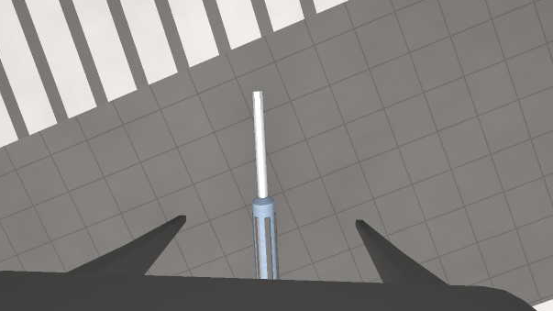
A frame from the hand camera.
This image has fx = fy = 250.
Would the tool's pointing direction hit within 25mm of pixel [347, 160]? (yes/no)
No
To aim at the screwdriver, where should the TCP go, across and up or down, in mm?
Left: 3mm, then up: 11mm
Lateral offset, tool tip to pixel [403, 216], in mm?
Right: 78mm
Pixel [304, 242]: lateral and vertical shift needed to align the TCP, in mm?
Right: 20mm, then down: 16mm
